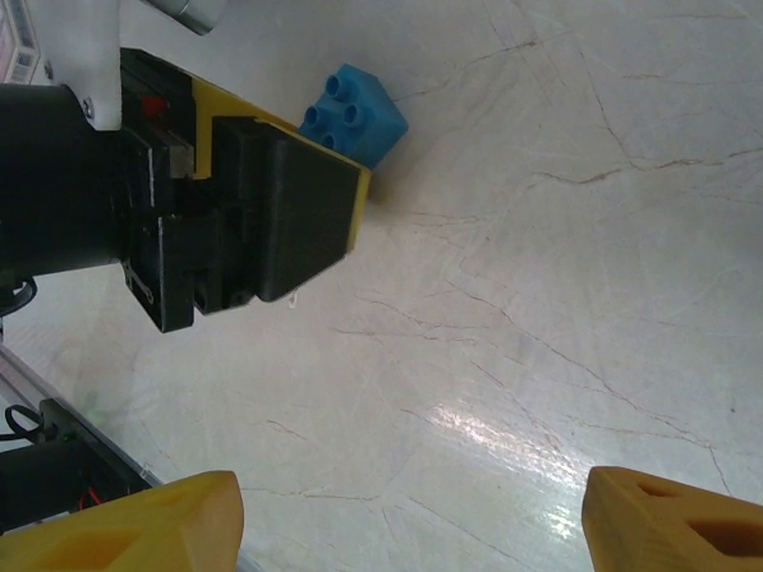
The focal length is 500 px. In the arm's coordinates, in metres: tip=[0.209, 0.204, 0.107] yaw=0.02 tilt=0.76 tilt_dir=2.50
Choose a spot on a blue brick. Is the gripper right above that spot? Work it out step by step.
Blue brick: at (353, 120)
Where the gripper would land: (582, 403)
Offset right in the picture ≈ -0.082 m
Offset up in the picture ≈ 0.108 m
Picture right, in the arm's axes = (cos(yaw), sin(yaw)) = (cos(0.02), sin(0.02)) = (1.000, 0.020)
Picture up, in the arm's axes = (-sin(yaw), cos(yaw)) = (-0.020, 1.000)
Move = offset right * picture right + offset up * picture up = -0.082 * (1.000, 0.020) + 0.108 * (-0.020, 1.000) = (-0.084, 0.106) m
New position = tip + move = (0.209, 0.204) + (-0.084, 0.106) = (0.125, 0.310) m
Distance to move = sqrt((-0.084)^2 + 0.106^2) = 0.135 m
Lined up (within 0.02 m)? 0.135 >= 0.02, so no
